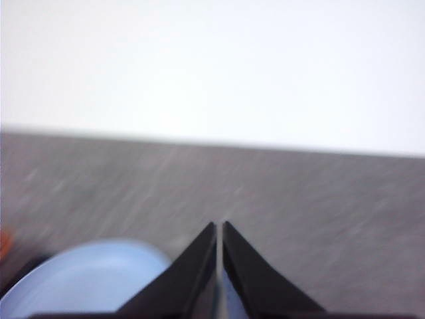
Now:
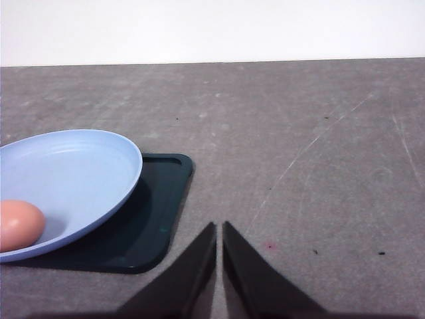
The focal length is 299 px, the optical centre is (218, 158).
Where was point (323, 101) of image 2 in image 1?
[337, 210]
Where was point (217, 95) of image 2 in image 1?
[237, 191]
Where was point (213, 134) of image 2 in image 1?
hidden
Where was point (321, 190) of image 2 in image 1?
out of view
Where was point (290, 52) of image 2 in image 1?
[303, 143]
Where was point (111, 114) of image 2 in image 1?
[140, 210]
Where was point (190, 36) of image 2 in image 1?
[212, 122]
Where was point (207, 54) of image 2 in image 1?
[226, 138]
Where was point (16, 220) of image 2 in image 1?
out of view
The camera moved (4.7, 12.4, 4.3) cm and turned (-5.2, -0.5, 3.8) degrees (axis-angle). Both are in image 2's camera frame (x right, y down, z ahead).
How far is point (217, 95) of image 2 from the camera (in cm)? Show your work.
Same point in image 1: (237, 191)
Lens distortion: small
Corrected for the turn = (237, 191) rotated by (5.2, 0.5, -3.8) degrees = (241, 162)
Parallax in y = 162 - 95 = 67 px
Pixels from centre = 162 - 158 = 4 px
Depth = (focal length × move down - pixels from centre × move ahead) / parallax = (299 × 12.4 - 4 × 4.3) / 67 = (3707.6 - 17.2) / 67 = 3690.4 / 67 = 55.1 cm
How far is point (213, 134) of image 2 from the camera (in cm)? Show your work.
Same point in image 1: hidden, so can't triangulate
Depth ≈ 42.8 cm
